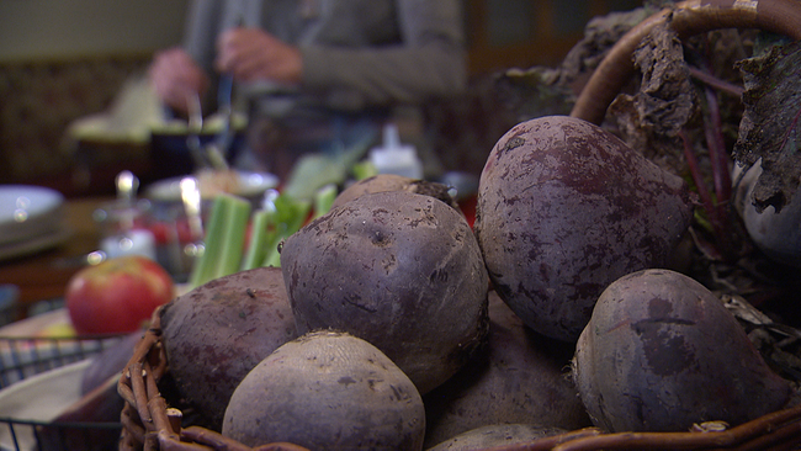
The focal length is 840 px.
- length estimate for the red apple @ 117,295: 7.9 cm
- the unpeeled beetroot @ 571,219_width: 8.9 cm
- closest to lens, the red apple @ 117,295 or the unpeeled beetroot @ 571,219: The unpeeled beetroot
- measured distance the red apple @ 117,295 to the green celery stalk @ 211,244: 7.7 cm
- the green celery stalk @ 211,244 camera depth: 60.8 cm
